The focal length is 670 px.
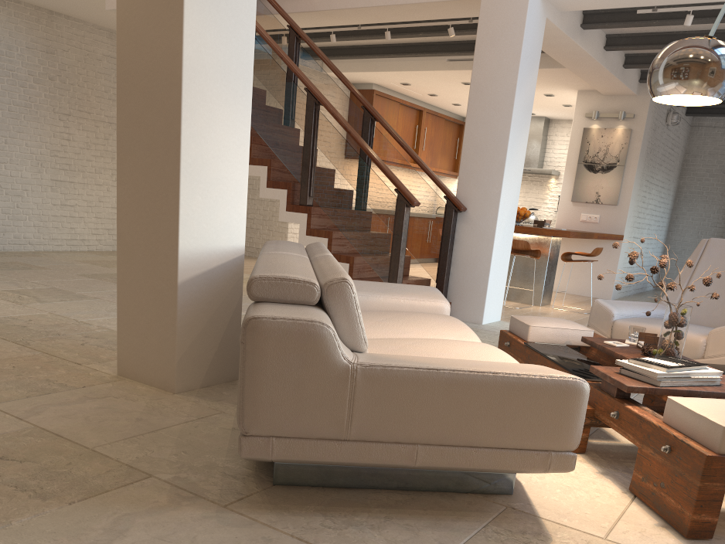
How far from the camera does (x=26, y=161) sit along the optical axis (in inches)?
341

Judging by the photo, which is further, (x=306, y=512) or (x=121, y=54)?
(x=121, y=54)

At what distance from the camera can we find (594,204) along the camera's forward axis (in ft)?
32.5

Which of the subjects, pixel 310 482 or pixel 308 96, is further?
pixel 308 96

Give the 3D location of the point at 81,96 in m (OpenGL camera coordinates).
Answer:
(-3.62, 2.21, -9.23)

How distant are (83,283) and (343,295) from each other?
4976 millimetres

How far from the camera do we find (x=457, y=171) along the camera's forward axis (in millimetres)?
14031

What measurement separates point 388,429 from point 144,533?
791 mm

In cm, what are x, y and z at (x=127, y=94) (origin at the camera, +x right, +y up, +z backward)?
(-110, 81, -334)

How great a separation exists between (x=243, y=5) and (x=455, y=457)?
2.38m

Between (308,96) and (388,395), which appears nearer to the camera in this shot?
(388,395)

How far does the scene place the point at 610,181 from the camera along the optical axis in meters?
9.78

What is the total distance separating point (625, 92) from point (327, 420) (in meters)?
8.72

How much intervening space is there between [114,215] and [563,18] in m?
6.32

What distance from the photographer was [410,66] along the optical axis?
32.7ft

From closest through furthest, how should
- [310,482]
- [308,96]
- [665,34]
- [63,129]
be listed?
[310,482]
[308,96]
[665,34]
[63,129]

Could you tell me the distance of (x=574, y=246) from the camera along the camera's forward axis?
1007cm

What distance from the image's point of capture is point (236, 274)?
354 cm

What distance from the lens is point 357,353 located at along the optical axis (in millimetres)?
2250

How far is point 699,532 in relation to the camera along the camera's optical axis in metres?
2.16

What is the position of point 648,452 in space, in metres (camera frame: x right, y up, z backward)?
(1.08, -0.67, -2.46)

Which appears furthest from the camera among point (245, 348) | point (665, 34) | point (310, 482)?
point (665, 34)

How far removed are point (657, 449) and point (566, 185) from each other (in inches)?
322
